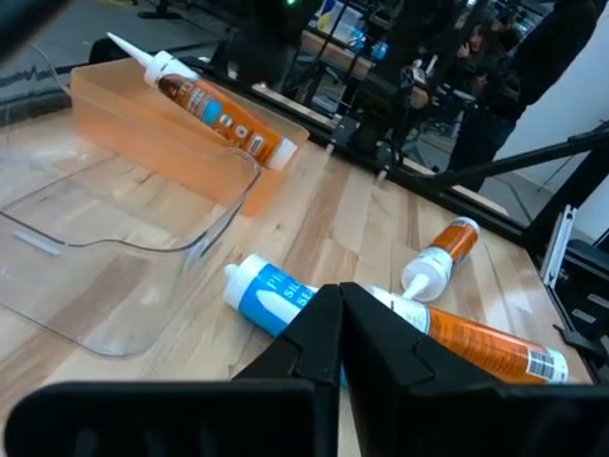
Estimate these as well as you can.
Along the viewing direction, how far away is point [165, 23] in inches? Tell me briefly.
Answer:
Close to 158.9 in.
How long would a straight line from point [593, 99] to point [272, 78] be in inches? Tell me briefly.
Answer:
Close to 162.8 in.
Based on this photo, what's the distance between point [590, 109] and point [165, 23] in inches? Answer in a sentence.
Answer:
The distance is about 158.3 in.
